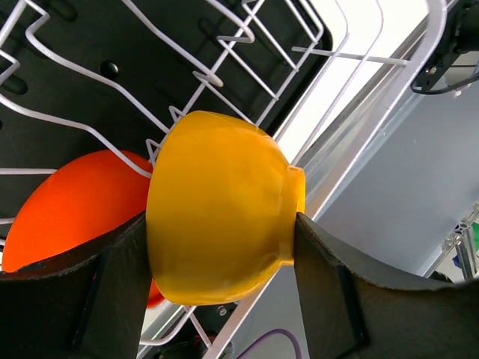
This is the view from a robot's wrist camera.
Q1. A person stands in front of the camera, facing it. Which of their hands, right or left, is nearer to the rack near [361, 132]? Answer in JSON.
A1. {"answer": "left"}

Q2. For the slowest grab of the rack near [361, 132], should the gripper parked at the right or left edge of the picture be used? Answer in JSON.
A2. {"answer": "left"}

